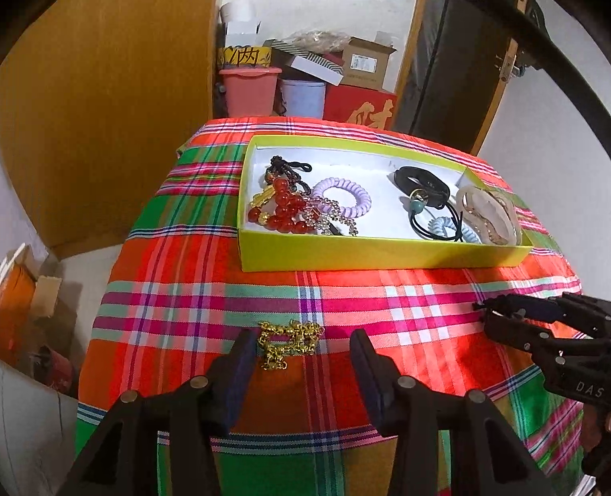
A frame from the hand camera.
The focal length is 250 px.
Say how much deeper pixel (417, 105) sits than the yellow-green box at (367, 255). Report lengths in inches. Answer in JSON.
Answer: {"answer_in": 53.3}
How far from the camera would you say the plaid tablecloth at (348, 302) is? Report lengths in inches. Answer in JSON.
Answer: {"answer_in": 5.8}
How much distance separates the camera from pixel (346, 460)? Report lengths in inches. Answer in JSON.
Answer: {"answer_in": 3.3}
